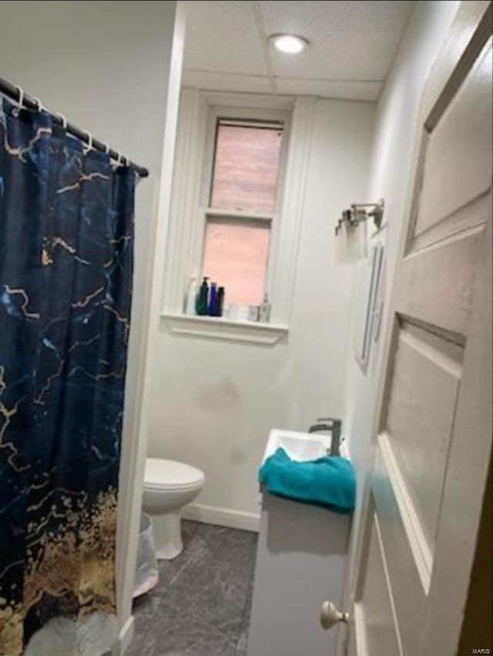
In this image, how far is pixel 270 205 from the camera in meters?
3.05

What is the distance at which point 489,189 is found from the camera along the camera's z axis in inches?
17.4

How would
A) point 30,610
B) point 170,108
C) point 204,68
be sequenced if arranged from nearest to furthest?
1. point 30,610
2. point 170,108
3. point 204,68

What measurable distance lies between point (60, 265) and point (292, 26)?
137 cm

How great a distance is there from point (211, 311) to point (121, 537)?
1.43 m

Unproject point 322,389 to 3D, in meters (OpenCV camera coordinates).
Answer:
(0.43, 0.35, 2.91)

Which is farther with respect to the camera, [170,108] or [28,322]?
[170,108]

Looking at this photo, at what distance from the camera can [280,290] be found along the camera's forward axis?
9.70 ft

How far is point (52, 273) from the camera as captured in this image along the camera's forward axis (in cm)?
142

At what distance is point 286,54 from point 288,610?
229cm

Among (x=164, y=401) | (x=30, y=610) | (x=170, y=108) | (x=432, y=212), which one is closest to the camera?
(x=432, y=212)

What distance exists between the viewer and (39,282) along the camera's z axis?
1.30 metres

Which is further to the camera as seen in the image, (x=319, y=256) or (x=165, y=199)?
(x=319, y=256)

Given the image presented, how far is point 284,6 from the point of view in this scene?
6.29 feet

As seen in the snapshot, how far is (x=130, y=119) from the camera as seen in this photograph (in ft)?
6.08

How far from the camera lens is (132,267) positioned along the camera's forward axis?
177cm

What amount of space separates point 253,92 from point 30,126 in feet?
6.26

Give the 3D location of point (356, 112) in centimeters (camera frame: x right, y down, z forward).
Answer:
(60, -118, 280)

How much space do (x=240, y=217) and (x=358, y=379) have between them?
138cm

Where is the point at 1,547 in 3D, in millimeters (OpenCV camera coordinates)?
(-615, 550, 1290)

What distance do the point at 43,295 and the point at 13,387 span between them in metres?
0.24

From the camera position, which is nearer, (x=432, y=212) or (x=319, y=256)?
(x=432, y=212)

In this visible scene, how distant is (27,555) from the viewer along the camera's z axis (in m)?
1.45
